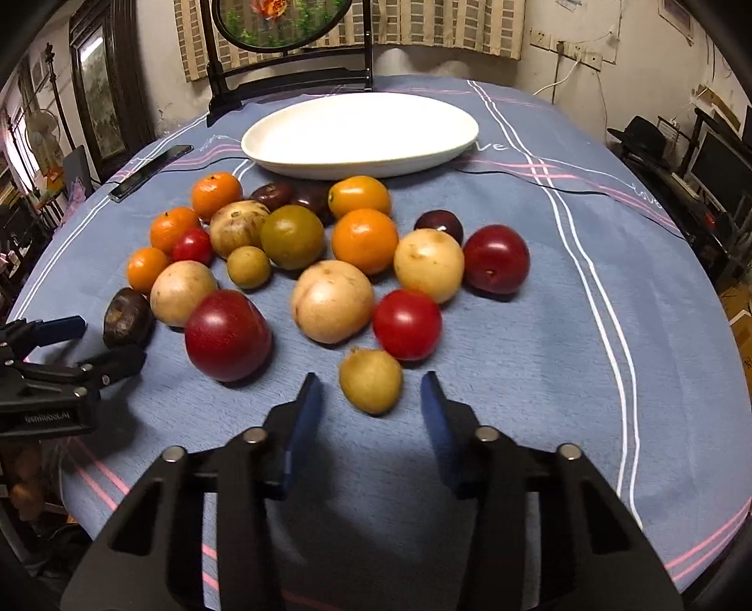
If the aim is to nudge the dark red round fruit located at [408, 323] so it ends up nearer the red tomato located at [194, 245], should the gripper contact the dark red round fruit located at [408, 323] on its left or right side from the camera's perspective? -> right
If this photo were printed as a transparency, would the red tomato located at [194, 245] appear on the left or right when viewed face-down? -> right
